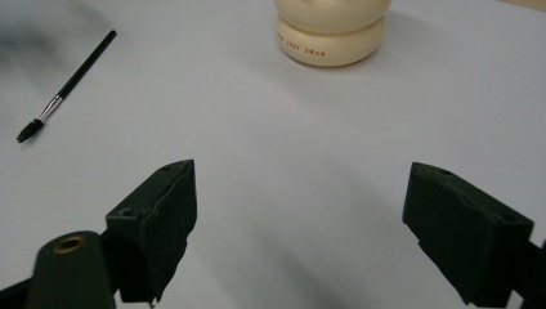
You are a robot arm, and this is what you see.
Operator: If I'm looking through this camera, how far away is point (201,198) in mm?
Robot: 187mm
Operator: Looking at this photo, is point (209,122) farther from the camera than point (487,233)? Answer yes or no.
Robot: yes
Operator: Tell me which of point (22,219) and point (359,245) sits nearer to the lens.
Robot: point (359,245)
Operator: What depth would a depth sensor at the camera report for point (469,168) in mm?
Robot: 183mm
Operator: How far is point (527,159) from where the picture was taken in mm?
Robot: 185mm
Operator: Between point (209,122) and point (359,245), how far is it in mm?
Robot: 144mm
Operator: How far are point (22,219) and point (201,198) from each other in mm?
Robot: 126mm
Operator: So how far is point (469,168) from point (487,233) in mm?
Robot: 143mm
